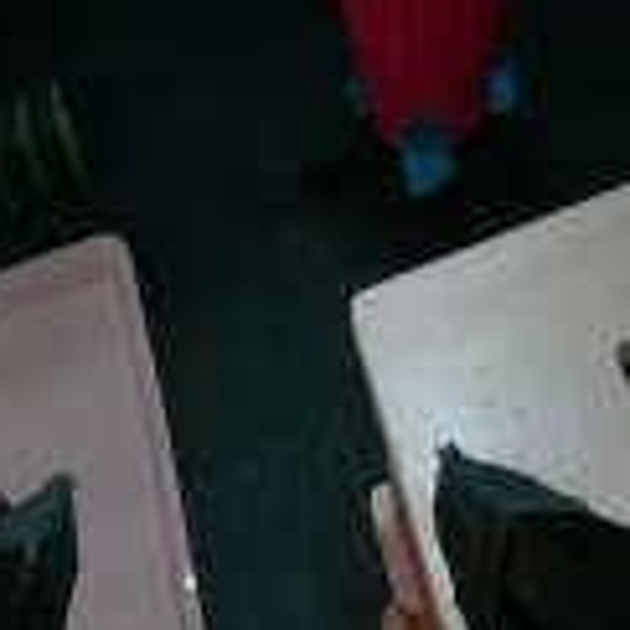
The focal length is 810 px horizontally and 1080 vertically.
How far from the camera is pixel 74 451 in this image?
0.395 metres

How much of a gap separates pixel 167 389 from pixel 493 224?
0.181 meters

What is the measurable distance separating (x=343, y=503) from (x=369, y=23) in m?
0.178

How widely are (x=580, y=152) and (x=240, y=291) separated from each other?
0.190 meters

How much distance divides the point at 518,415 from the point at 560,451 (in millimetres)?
15

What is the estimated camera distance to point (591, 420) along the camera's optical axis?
250 millimetres

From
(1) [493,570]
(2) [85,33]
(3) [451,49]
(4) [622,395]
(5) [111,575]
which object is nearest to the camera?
(1) [493,570]

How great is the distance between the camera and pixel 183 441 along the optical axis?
394 millimetres

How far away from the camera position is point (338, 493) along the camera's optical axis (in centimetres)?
37.1

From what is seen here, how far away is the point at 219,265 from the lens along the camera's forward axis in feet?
1.470

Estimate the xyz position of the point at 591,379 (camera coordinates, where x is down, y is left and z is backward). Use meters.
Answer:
(0.015, -0.083, -0.257)

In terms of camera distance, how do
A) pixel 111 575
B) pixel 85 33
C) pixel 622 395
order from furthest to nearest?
pixel 85 33, pixel 111 575, pixel 622 395

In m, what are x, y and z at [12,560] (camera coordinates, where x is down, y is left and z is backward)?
(0.025, 0.041, -0.106)

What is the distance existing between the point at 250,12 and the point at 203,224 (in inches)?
5.72

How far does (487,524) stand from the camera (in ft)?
0.417

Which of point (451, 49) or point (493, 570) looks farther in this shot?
point (451, 49)

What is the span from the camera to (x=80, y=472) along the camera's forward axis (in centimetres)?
38.8

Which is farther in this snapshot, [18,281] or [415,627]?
[18,281]

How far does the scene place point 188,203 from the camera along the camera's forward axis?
474mm

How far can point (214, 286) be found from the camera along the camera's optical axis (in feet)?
1.445

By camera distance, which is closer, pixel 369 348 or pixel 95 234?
pixel 369 348

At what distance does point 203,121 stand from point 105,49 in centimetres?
10.3

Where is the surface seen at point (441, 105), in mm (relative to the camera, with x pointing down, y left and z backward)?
(-81, -65, -443)
